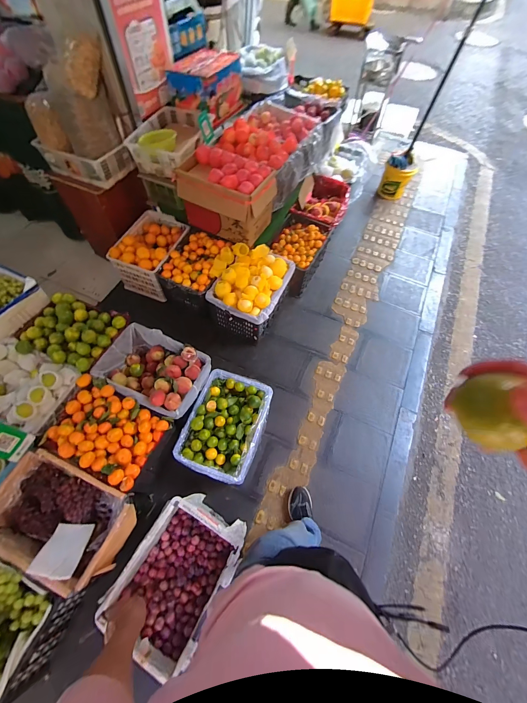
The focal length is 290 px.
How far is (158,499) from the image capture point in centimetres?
132.8

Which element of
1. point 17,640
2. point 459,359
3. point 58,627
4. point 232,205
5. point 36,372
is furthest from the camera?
point 459,359

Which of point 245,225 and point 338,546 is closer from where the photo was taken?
point 338,546

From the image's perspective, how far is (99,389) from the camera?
128.5cm

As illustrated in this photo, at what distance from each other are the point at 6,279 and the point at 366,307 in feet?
6.83

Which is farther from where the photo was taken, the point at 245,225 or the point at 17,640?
the point at 245,225

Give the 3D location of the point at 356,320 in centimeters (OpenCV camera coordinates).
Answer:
(62.7, -21.0, 193.2)

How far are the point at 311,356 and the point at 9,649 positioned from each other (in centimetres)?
165.6

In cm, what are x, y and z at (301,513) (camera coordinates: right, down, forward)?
(17.7, 74.3, 131.6)

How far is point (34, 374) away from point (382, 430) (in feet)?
5.78

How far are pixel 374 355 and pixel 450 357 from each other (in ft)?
2.06

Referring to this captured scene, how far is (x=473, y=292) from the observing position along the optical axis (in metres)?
2.32

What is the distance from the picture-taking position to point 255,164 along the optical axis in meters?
1.51

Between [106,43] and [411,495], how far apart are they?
2.69 m

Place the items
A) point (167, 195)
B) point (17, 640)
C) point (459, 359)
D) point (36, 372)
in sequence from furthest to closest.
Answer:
1. point (459, 359)
2. point (167, 195)
3. point (36, 372)
4. point (17, 640)

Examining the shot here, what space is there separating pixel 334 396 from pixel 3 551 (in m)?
1.54

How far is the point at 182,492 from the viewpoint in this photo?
1.36 meters

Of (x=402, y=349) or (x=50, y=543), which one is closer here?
(x=50, y=543)

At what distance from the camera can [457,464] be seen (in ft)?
5.35

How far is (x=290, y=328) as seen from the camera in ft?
6.12

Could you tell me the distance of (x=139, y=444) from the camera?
123.4 centimetres

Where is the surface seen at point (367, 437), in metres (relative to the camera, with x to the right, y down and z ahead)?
(0.581, 0.482, 1.598)

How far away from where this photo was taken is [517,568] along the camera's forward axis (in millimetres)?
1420
